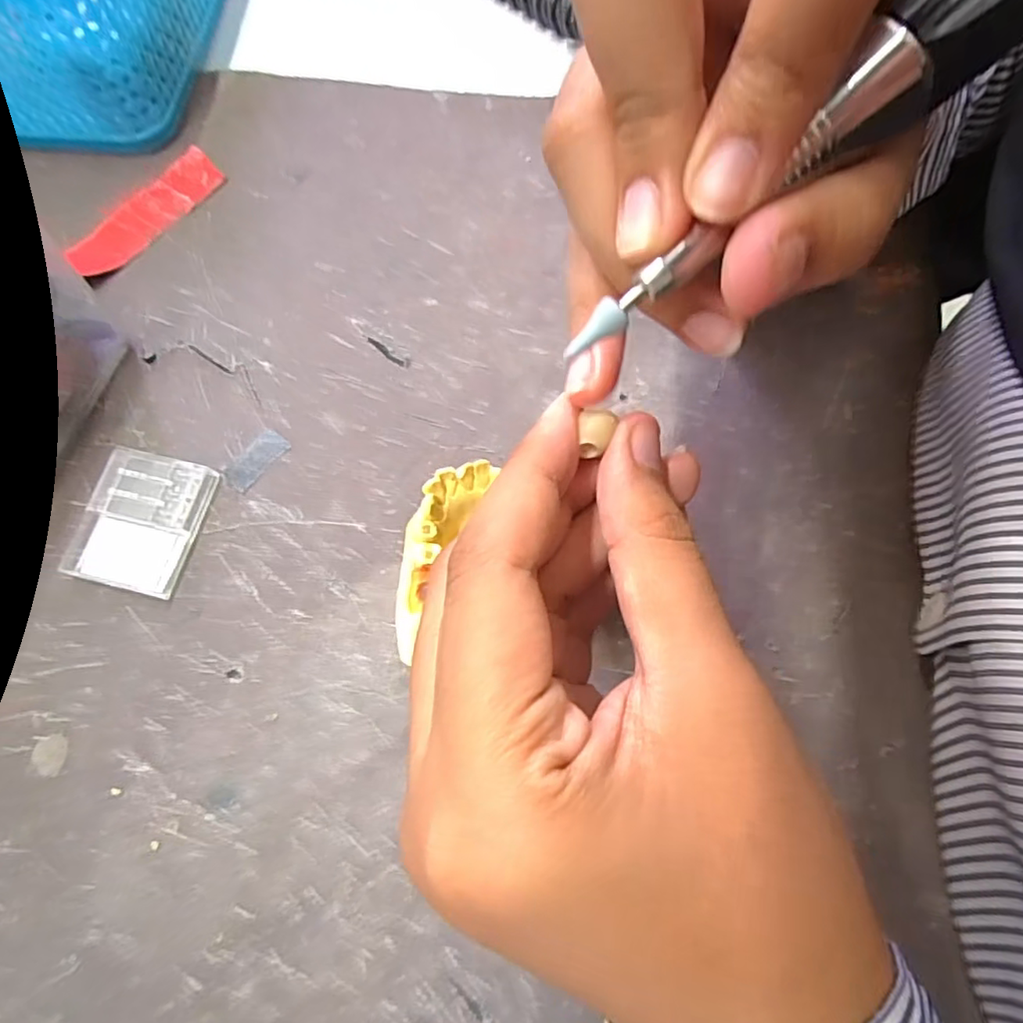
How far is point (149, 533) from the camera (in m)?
0.195
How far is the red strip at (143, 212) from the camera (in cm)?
23.7
